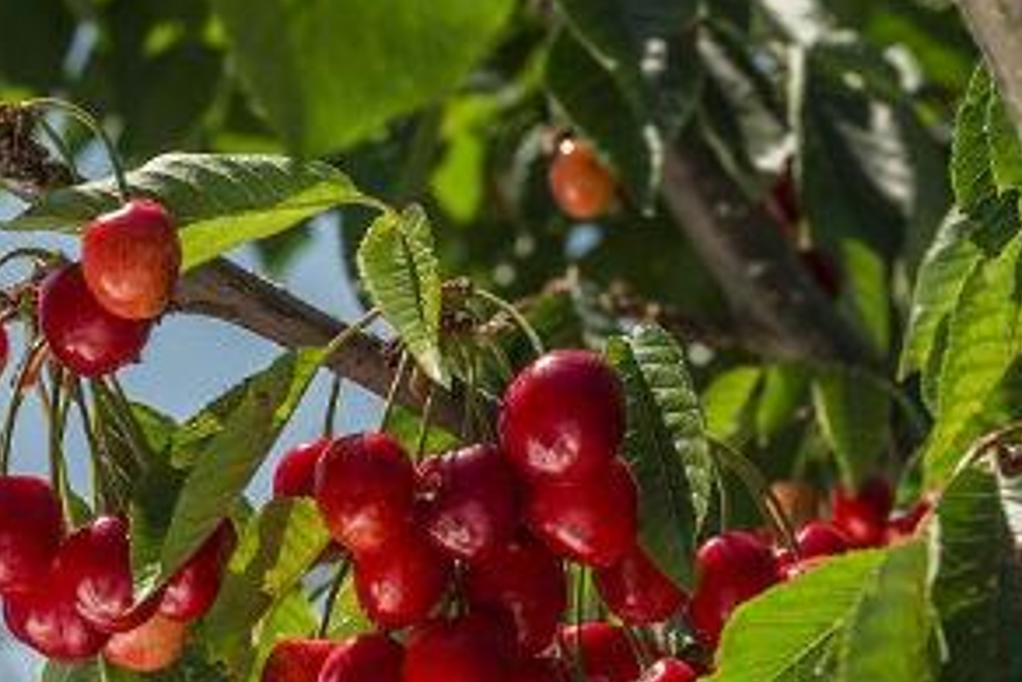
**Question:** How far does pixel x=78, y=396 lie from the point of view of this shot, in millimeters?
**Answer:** 830 mm, roughly.

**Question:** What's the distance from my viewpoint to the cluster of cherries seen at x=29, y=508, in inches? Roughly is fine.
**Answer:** Maybe 32 in.

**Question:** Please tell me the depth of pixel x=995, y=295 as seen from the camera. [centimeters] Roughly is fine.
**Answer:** Roughly 84 cm from the viewpoint.

